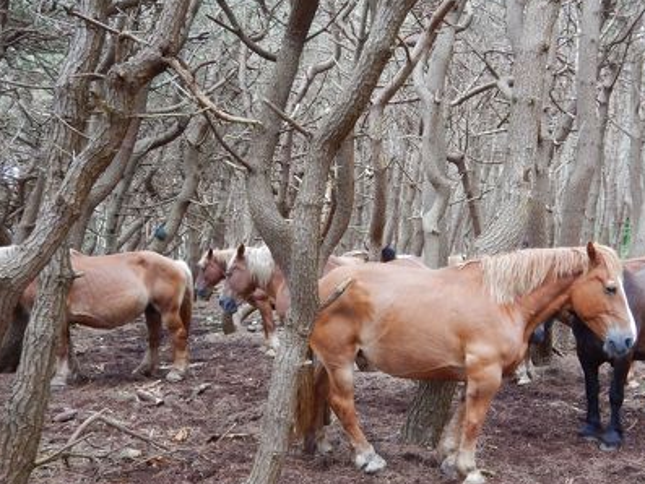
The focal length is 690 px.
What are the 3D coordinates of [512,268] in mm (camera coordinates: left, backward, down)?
(-1598, -5669, 225)

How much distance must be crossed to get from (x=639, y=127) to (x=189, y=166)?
33.5 feet

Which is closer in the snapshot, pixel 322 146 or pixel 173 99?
pixel 322 146

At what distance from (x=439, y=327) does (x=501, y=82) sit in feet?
13.4

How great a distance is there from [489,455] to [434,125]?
4725 millimetres

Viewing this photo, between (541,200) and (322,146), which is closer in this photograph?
(322,146)

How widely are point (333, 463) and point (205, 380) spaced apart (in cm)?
390

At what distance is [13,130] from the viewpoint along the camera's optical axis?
1182 centimetres

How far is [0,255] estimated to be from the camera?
31.5 ft

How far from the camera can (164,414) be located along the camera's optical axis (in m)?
7.59

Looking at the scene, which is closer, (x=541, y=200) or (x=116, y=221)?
(x=541, y=200)

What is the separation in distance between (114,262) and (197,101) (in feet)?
20.3

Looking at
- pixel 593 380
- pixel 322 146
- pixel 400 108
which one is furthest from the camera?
pixel 400 108

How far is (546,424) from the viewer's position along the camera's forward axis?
23.1 ft

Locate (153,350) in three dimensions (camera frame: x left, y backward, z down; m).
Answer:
(2.34, -9.87, 1.52)

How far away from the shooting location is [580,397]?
8067 millimetres

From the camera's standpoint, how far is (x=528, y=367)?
896cm

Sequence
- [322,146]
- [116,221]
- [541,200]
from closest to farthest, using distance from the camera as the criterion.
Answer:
[322,146]
[541,200]
[116,221]

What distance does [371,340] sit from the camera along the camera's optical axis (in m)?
5.72

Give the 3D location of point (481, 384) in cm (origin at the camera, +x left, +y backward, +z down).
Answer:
(-128, -539, 114)

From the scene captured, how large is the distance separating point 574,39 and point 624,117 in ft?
38.1

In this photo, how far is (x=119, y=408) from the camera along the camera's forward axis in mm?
7899

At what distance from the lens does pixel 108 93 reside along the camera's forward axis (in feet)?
14.1
